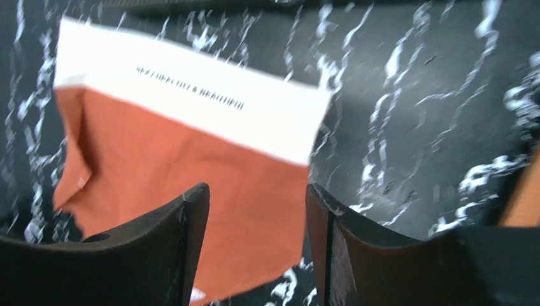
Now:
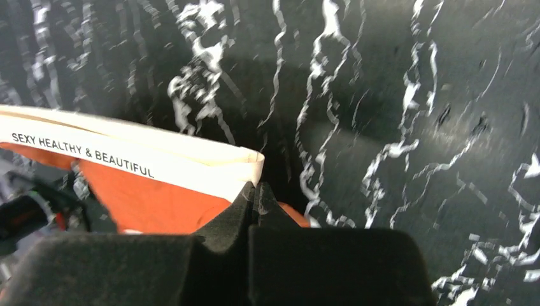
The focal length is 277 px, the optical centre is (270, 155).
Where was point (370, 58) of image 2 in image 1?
[343, 144]
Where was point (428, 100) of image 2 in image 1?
[379, 176]
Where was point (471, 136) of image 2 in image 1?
[405, 203]
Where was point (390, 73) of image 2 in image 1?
[355, 156]
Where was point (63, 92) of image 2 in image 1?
[50, 132]
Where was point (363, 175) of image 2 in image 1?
hidden
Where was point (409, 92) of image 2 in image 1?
[367, 170]
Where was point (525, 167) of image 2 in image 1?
[437, 226]
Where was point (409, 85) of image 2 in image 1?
[367, 165]
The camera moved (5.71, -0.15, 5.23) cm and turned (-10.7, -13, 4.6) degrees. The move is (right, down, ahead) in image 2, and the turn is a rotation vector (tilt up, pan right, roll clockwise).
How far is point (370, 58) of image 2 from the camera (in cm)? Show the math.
In image 1: (343, 144)
Lens distortion: small
Corrected for the turn = (343, 144) rotated by (10.7, 13, -4.6) degrees = (416, 78)
Disparity in x = 416 − 370 = 46 px
Pixels from centre = 416 − 270 = 146 px
Depth = (focal length × move right − pixels from centre × move ahead) / disparity = (277 × 5.71 − 146 × 5.23) / 46 = (1581.67 − 763.58) / 46 = 818.09 / 46 = 17.8 cm
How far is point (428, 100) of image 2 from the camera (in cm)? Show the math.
In image 1: (379, 176)
Lens distortion: small
Corrected for the turn = (379, 176) rotated by (10.7, 13, -4.6) degrees = (461, 110)
Disparity in x = 461 − 428 = 33 px
Pixels from centre = 461 − 270 = 191 px
Depth = (focal length × move right − pixels from centre × move ahead) / disparity = (277 × 5.71 − 191 × 5.23) / 33 = (1581.67 − 998.93) / 33 = 582.74 / 33 = 17.7 cm
